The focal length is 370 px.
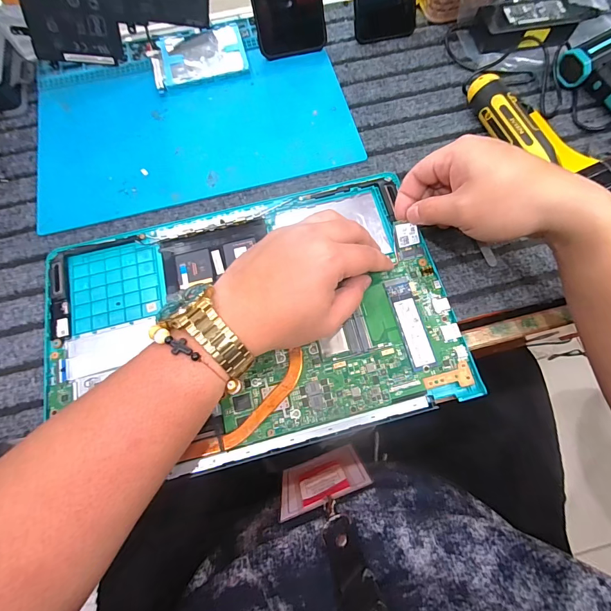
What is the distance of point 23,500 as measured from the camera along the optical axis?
0.208m

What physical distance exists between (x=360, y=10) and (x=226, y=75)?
0.179 metres

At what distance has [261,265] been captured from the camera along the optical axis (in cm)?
26.6

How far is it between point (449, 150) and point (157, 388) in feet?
0.917

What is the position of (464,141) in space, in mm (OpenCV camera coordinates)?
(128, -132, 280)

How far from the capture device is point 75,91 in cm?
43.1

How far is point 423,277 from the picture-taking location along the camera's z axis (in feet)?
1.110

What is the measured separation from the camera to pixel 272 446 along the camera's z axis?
304mm

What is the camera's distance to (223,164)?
0.391m

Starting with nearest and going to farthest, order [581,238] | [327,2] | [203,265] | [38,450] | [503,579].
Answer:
[38,450]
[581,238]
[503,579]
[203,265]
[327,2]

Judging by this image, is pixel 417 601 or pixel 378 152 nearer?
pixel 417 601

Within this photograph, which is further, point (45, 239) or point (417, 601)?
point (45, 239)

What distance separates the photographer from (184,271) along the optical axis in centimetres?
35.7

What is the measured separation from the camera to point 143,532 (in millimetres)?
486

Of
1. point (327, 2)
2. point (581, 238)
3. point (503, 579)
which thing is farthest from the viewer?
point (327, 2)

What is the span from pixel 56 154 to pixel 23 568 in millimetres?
384

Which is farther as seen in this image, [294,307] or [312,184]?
[312,184]

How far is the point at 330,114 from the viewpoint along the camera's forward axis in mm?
401

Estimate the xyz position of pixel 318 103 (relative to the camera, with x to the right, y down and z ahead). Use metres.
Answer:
(0.015, -0.235, 0.406)

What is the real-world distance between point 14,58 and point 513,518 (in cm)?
79.5

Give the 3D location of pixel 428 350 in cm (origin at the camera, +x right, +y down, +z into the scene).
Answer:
(10.6, 3.7, 31.6)

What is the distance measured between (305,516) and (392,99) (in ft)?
1.486

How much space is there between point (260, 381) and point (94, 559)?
0.149m
